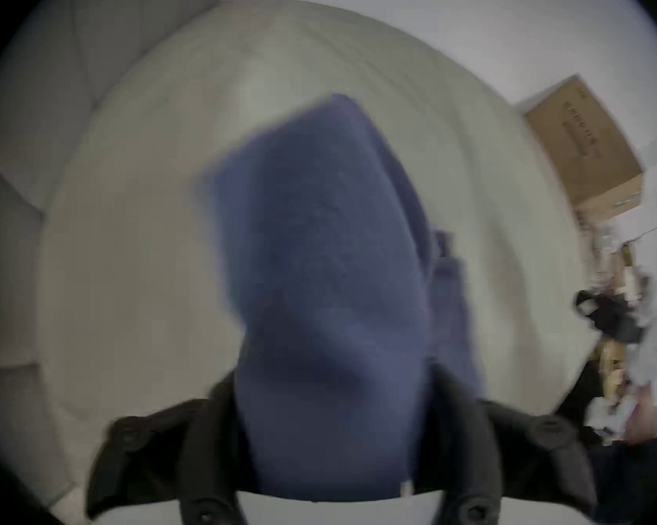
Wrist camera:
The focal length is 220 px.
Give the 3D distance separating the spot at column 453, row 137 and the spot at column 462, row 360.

12.5 in

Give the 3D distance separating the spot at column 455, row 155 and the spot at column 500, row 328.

9.5 in

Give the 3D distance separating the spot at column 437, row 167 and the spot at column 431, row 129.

3.2 in

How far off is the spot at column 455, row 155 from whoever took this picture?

10.2 in

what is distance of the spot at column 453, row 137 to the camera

10.8 in

